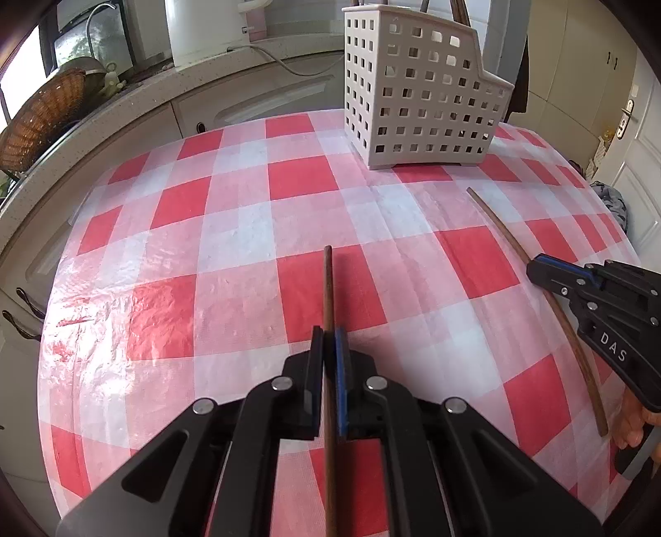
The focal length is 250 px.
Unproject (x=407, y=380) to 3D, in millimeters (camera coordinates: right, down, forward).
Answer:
(41, 57, 121)

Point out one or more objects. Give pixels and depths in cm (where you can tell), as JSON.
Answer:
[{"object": "basket", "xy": [417, 103], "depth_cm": 16.4}, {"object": "kitchen counter", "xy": [136, 108]}, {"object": "checked tablecloth", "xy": [231, 231], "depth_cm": 17.8}, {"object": "dark brown chopstick", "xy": [328, 284], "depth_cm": 14.5}, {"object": "door", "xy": [636, 136]}, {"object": "white appliance", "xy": [206, 29]}]

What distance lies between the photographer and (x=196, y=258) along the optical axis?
6.47 inches

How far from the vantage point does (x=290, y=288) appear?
152mm

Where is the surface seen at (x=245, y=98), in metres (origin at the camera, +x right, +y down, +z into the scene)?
(-0.160, -0.329, 0.382)

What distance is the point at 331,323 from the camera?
0.131m

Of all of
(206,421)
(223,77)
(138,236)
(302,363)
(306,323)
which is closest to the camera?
(206,421)

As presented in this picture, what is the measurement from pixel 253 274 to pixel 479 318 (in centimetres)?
14.7

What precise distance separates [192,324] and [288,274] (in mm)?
69

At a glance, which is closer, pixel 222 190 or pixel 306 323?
pixel 306 323

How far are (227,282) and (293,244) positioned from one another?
51 mm

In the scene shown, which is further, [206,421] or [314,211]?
[314,211]

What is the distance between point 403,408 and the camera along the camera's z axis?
0.067 m

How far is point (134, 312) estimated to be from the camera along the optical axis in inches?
5.51

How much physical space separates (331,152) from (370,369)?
0.695ft

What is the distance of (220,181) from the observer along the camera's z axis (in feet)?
0.698

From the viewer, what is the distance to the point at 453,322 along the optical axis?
0.454 feet

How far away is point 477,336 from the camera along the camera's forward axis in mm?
133
